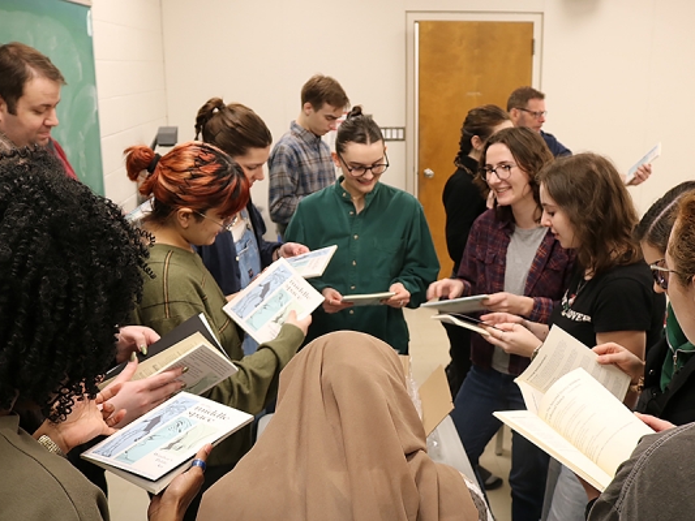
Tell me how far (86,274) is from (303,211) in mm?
1964

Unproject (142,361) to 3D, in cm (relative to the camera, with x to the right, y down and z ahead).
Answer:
(-51, 25, 171)

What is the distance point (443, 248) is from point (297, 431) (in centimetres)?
519

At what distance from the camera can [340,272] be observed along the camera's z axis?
2781 mm

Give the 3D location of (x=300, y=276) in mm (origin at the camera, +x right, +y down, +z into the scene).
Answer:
(-162, 56, 2369)

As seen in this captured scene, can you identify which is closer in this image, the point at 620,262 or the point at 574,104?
the point at 620,262

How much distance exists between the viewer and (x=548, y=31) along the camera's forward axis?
6.09 m

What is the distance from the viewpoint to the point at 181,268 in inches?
74.1

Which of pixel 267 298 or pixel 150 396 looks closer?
pixel 150 396

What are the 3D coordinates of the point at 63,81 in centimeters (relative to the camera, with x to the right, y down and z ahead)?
(-107, -68, 258)

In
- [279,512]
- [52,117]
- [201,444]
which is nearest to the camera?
[279,512]

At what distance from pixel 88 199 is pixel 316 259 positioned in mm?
1615

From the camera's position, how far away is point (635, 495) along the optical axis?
3.38 ft

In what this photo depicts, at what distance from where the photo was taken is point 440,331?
5.31 meters

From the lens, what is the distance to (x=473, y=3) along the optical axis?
604 centimetres

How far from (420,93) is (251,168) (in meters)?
3.70

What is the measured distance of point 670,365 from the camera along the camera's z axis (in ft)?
5.84

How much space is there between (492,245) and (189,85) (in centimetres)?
405

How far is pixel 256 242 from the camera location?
288 centimetres

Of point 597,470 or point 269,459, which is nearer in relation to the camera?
point 269,459

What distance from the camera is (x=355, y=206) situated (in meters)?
2.82

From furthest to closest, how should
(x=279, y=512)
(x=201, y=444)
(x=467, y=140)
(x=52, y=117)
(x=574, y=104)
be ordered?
(x=574, y=104), (x=467, y=140), (x=52, y=117), (x=201, y=444), (x=279, y=512)

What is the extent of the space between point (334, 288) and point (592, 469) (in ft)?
4.75
